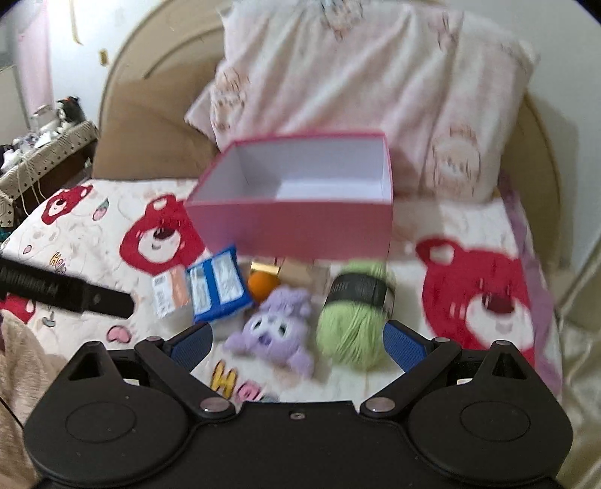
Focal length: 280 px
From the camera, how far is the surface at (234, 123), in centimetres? Estimated at 53.1cm.
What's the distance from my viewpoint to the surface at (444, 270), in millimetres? 353mm or so.
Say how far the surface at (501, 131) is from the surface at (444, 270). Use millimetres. Somewhere around 280mm.
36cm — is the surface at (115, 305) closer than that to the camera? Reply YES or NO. YES.
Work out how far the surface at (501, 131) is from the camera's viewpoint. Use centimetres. Close to 35.0cm.
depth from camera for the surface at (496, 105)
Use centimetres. 33.1cm.
